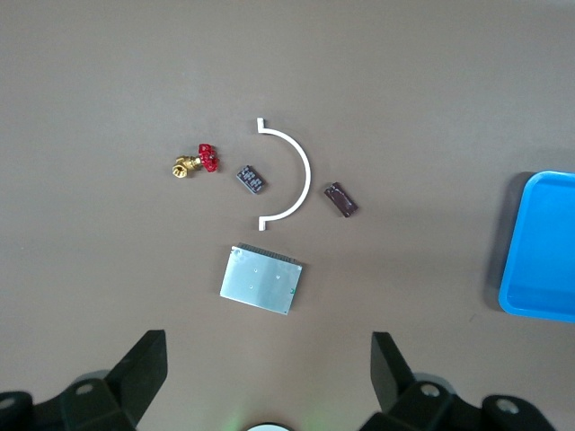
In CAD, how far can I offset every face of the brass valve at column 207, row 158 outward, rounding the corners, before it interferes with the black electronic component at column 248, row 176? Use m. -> ~0.036 metres.
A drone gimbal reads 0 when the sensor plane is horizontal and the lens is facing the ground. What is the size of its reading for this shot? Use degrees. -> ~10 degrees.
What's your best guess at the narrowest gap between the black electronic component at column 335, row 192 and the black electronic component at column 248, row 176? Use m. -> ~0.106 metres.
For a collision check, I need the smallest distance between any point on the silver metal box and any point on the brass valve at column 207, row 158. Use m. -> ~0.134 metres.
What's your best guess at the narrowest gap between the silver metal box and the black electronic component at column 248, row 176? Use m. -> ~0.091 metres.
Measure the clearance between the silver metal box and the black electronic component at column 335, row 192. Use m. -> ~0.120 metres.
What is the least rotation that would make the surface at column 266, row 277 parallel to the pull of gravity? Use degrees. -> ~90 degrees.
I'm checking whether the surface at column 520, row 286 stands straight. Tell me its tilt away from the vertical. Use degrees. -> ~89 degrees.
